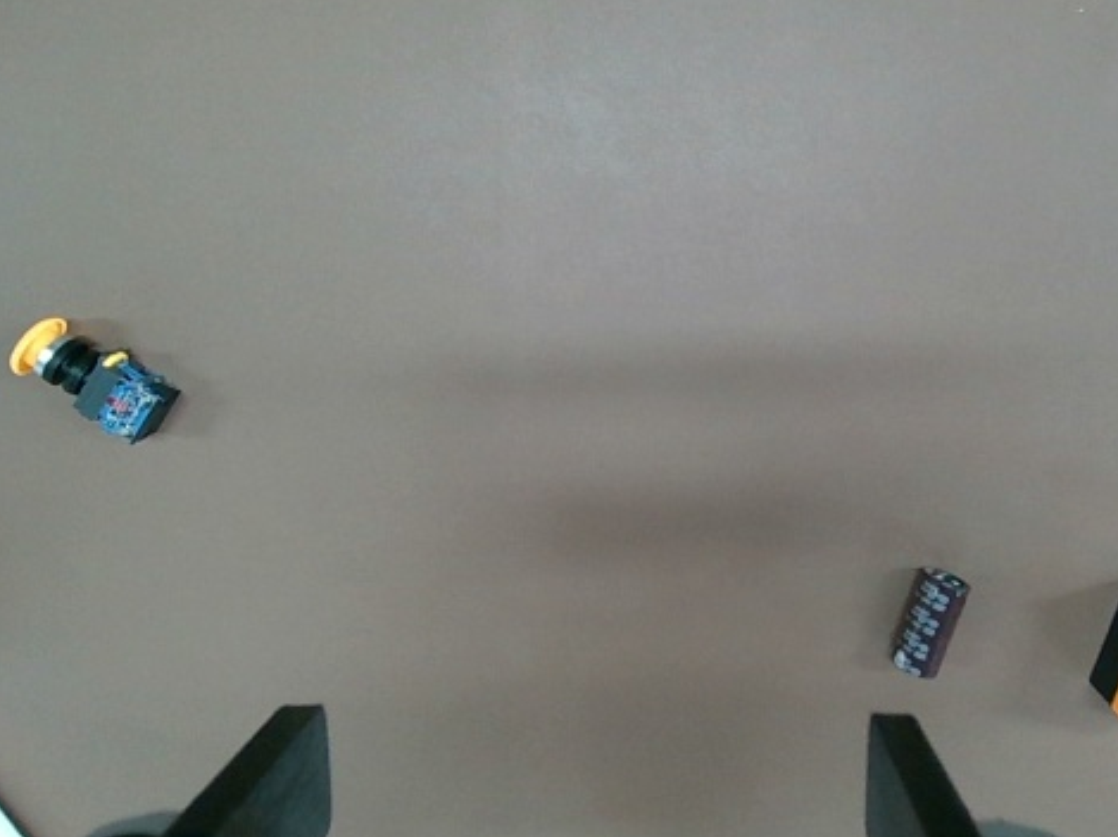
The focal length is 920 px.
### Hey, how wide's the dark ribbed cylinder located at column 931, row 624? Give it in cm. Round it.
I'd say 3 cm.

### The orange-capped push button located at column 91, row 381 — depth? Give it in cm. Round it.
Looks like 52 cm.

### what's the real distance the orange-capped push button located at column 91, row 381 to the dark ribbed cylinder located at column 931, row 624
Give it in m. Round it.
approx 0.51 m

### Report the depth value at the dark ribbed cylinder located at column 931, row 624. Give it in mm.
It's 551 mm away.

